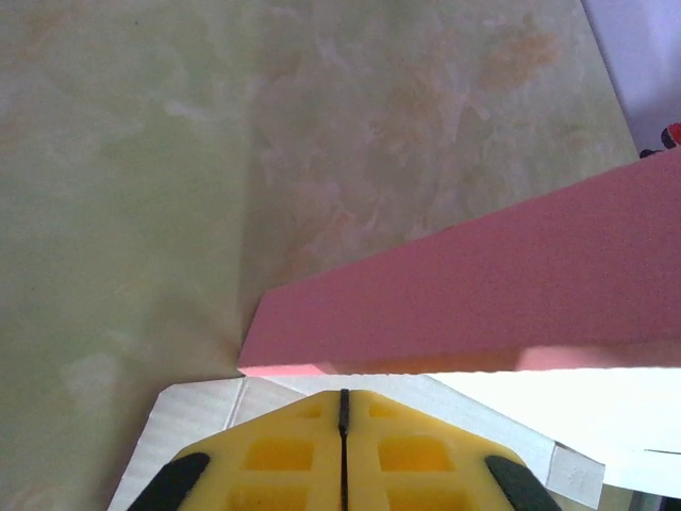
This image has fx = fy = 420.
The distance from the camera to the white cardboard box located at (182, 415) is 0.124 m.
